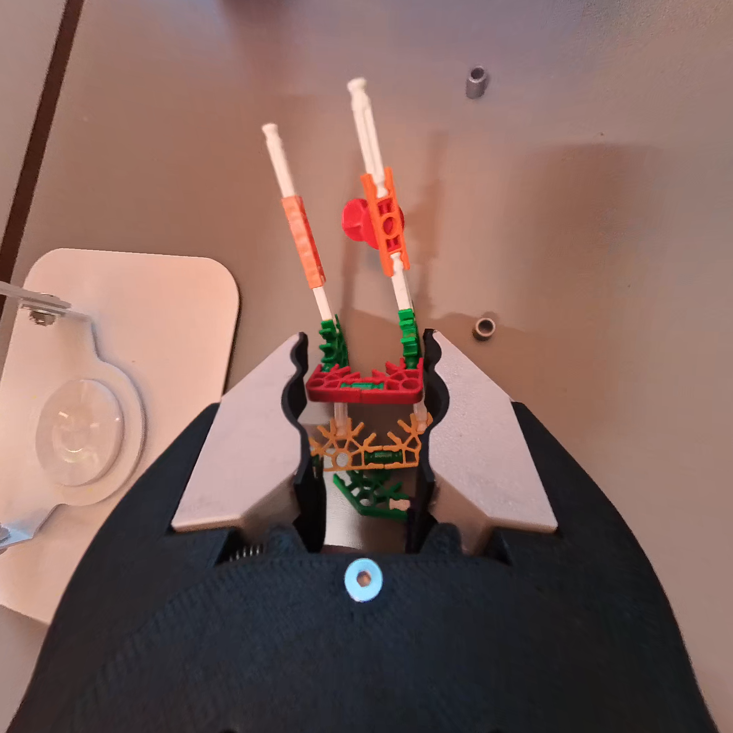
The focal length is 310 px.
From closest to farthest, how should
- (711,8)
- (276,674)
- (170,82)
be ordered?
(276,674), (711,8), (170,82)

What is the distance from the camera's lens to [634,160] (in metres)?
0.143

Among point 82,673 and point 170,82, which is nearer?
point 82,673

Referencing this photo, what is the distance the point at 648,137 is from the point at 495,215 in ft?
0.242

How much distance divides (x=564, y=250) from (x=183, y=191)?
0.735 ft

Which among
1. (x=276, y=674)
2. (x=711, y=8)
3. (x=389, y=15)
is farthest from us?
(x=389, y=15)

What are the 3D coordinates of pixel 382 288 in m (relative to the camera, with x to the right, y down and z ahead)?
(0.009, -0.041, 0.162)

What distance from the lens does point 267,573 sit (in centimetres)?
5.0

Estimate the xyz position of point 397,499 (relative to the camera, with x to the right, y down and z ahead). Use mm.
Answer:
(14, 59, 136)

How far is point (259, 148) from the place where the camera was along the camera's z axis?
0.617 feet

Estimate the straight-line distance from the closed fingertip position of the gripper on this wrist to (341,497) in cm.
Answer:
8.3

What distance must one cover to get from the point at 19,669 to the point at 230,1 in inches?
17.38

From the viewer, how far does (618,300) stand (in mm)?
138

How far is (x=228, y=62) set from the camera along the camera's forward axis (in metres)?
0.200

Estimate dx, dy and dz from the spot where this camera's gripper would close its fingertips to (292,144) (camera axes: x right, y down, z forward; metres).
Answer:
(-0.044, -0.117, 0.032)

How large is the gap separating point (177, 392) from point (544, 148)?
235mm

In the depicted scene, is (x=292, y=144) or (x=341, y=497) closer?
(x=341, y=497)

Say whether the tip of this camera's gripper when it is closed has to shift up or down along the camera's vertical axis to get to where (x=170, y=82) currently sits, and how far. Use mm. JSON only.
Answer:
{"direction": "up", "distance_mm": 177}

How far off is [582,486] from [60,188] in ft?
1.126

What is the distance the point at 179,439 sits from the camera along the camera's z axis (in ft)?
0.261

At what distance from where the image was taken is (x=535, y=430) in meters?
0.082

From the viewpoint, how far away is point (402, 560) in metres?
0.052

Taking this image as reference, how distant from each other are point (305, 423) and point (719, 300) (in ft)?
0.637

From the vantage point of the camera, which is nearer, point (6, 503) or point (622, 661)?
point (622, 661)

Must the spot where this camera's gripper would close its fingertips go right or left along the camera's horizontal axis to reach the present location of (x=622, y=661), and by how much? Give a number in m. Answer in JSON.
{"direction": "right", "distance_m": 0.036}

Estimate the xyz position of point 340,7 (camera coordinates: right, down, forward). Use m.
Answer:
(-0.016, -0.216, 0.186)

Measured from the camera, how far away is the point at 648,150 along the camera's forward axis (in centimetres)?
14.2
